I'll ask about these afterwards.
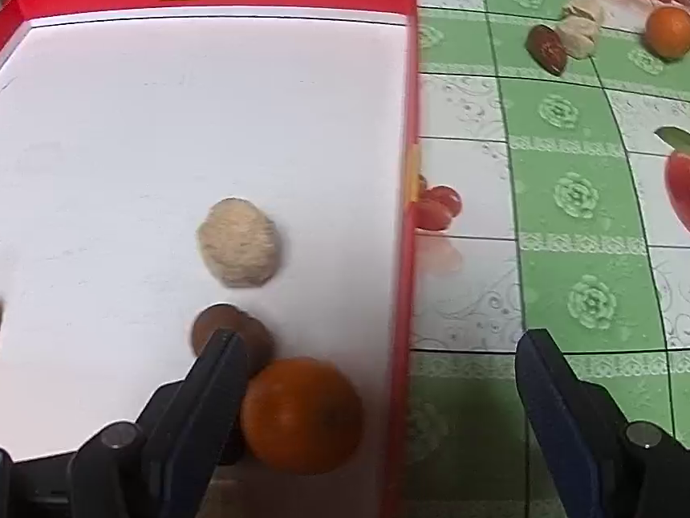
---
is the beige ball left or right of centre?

Left

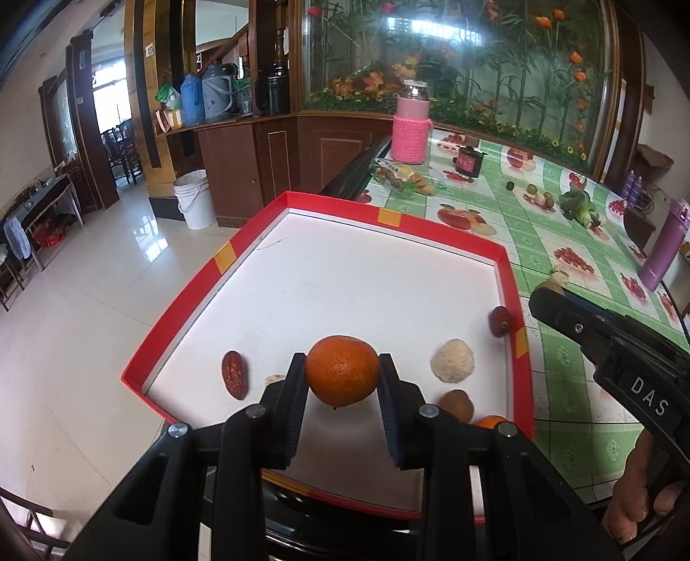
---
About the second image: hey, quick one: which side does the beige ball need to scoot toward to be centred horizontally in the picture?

Left

